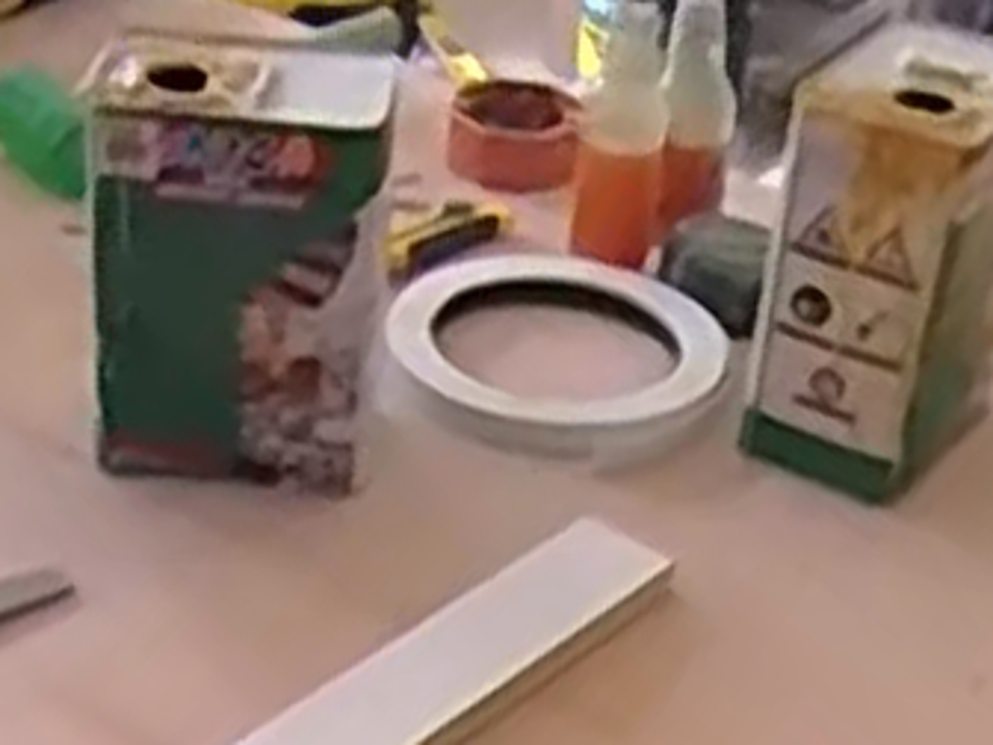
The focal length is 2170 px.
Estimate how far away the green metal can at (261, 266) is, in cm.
118.5
